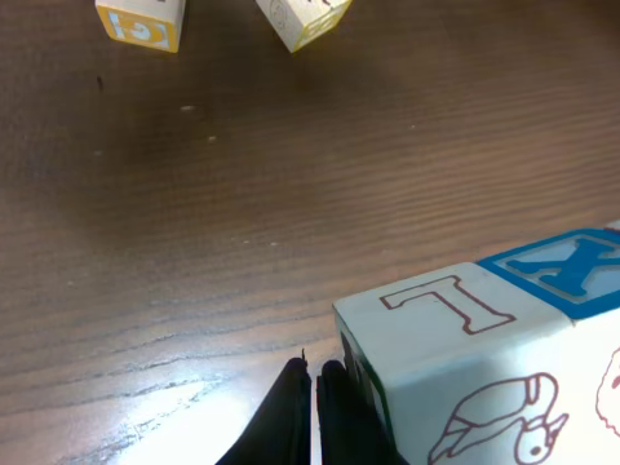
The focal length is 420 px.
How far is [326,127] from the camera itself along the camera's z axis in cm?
21.3

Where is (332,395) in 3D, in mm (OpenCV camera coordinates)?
(4, 29, 74)

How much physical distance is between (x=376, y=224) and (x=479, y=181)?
0.07m

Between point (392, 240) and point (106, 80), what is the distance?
15.6 centimetres

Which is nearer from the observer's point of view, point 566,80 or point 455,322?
point 455,322

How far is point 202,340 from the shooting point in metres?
0.20

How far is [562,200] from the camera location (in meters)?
0.25

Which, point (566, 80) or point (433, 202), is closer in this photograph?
point (433, 202)

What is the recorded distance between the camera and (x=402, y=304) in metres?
0.08

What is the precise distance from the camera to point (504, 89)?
240 mm

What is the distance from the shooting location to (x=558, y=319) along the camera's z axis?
63 mm

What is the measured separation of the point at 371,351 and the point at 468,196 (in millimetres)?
188

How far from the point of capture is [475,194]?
235 millimetres

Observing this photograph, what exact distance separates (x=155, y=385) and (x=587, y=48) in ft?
1.02

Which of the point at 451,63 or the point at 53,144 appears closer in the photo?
the point at 53,144

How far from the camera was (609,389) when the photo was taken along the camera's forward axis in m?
0.07

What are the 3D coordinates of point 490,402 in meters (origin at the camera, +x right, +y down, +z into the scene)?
(0.027, 0.025, 0.061)

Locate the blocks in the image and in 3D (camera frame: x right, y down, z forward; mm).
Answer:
(547, 342), at (35, 16, 61)
